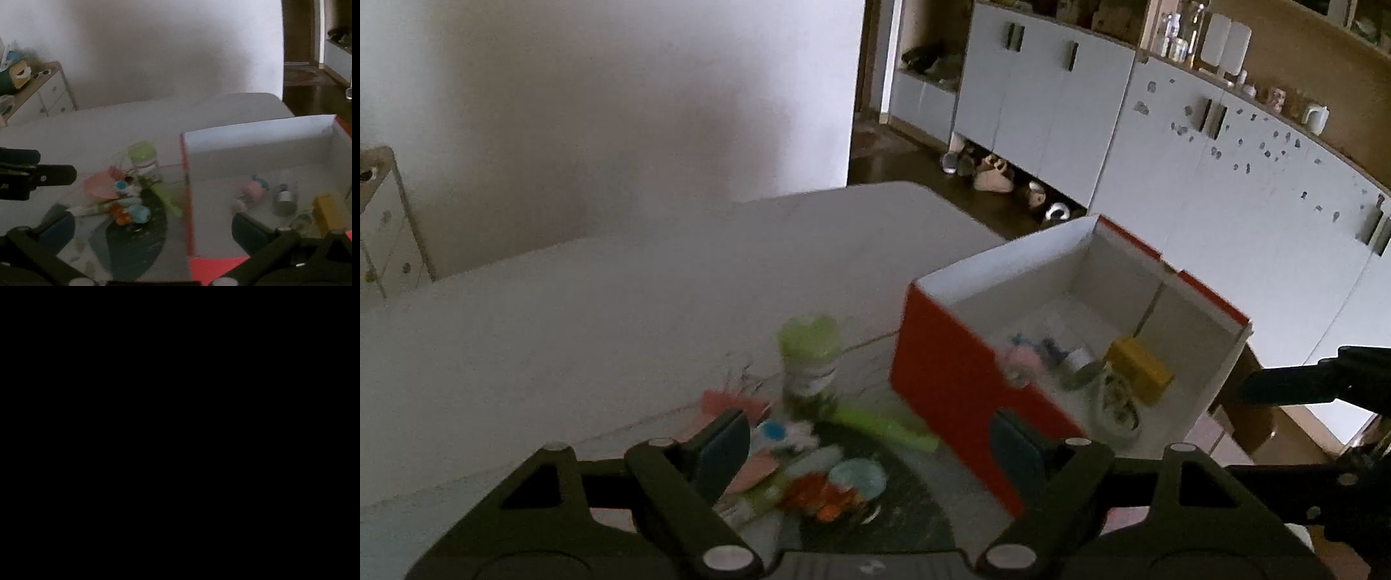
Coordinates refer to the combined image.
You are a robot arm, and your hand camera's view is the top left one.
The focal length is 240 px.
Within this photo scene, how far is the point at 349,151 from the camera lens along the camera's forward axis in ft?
1.03

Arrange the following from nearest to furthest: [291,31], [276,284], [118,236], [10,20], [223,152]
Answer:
[276,284]
[118,236]
[223,152]
[10,20]
[291,31]

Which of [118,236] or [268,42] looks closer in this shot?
[118,236]

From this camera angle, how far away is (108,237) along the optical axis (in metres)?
0.36

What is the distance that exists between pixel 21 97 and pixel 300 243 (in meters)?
1.21

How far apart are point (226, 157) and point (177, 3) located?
1.01 meters

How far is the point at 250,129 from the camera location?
0.37 meters

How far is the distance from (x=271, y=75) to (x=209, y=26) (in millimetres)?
461

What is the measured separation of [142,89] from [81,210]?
1.07 meters

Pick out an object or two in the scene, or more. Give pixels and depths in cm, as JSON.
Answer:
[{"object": "dark mat", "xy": [137, 240], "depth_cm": 34.8}, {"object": "open red-and-white box", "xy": [266, 133], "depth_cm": 37.4}, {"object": "yellow block", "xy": [326, 211], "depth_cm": 29.3}, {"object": "silver-capped vial", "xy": [285, 194], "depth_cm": 33.2}]

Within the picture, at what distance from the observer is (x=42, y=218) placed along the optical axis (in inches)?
16.02

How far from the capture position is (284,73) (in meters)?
2.53

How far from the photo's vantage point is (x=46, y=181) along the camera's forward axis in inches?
7.32

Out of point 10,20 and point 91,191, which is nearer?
point 91,191

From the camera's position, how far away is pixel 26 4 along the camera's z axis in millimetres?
1022

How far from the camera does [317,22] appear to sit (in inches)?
90.90

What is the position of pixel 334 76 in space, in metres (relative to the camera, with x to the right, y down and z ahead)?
(1.881, -0.813, 2.347)

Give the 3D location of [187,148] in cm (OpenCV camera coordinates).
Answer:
(1.7, 0.9, 38.3)
